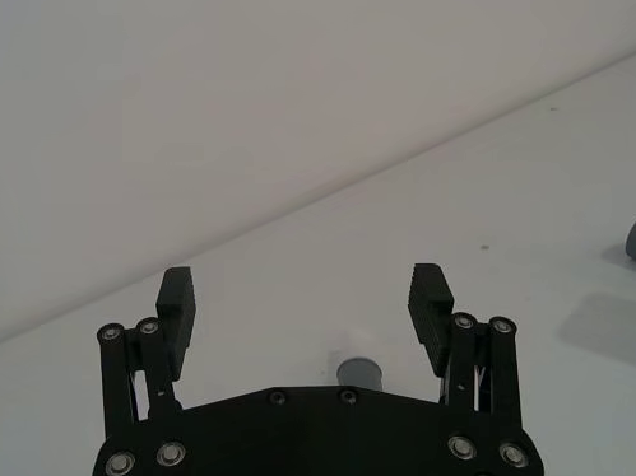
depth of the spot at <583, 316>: 0.30 meters
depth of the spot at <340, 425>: 0.11 meters
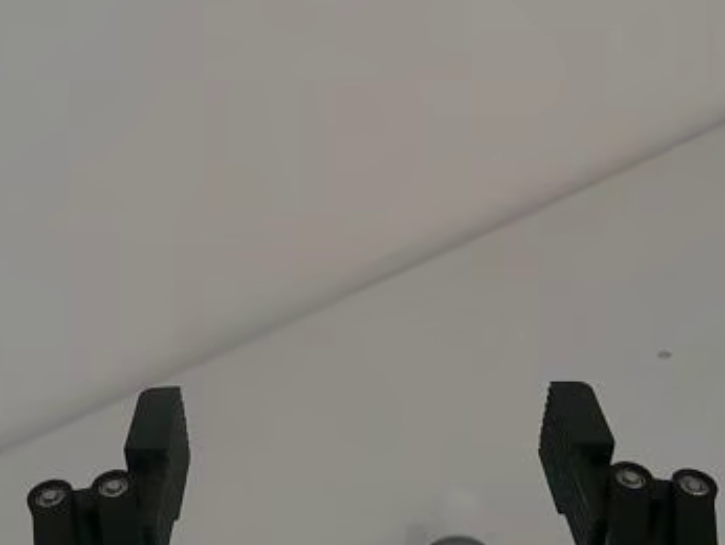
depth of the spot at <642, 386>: 0.36 meters
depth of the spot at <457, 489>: 0.33 meters
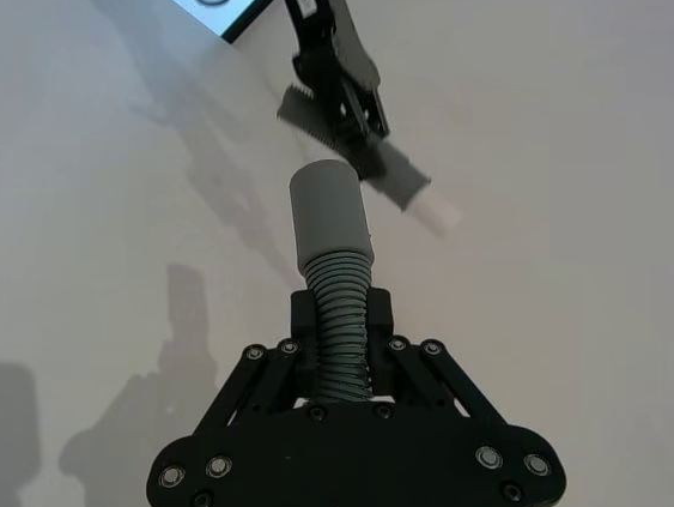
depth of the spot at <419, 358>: 0.15 meters
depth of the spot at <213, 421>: 0.13 meters
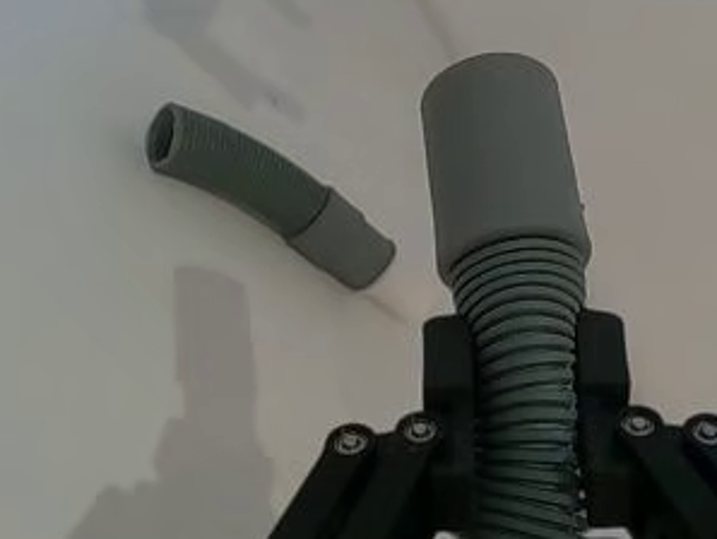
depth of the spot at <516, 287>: 0.16 meters
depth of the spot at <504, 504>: 0.15 meters
